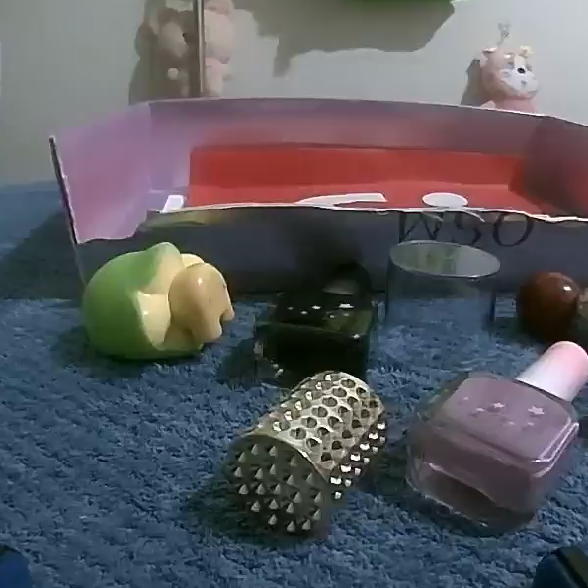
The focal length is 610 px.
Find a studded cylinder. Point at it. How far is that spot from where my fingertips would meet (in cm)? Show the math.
Where the fingertips would meet: at (275, 537), depth ≈ 13.1 cm
Studded cylinder: at (295, 463), depth ≈ 12.1 cm
Ahead = object depth - fingertip depth = 12.1 - 13.1 = -1.0 cm
Right of the fingertips ≈ 0.4 cm
Down from the fingertips ≈ -1.8 cm
Straight-line distance = √(ahead² + right² + down²) = √((-1.0)² + 0.4² + (-1.8)²) = 2.1 cm
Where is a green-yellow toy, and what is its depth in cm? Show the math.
Position in the image: (159, 302)
Opposite edges: (85, 323), (226, 284)
Size in the image = √((226 - 85)² + (323 - 284)²) = 146 px
True size ≈ 4.7 cm
Depth = focal length · true size / size in the image = 610 · 4.7 / 146 = 19.6 cm
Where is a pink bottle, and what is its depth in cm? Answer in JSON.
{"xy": [488, 450], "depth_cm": 12.7}
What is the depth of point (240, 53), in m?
1.278
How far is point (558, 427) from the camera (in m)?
0.132
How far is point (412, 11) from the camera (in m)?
1.243
